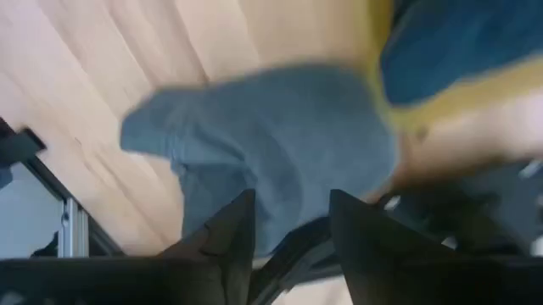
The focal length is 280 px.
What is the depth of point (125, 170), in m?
0.28
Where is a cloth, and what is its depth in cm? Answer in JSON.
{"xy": [280, 132], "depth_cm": 21.5}
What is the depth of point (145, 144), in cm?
19.6
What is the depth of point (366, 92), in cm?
21.4
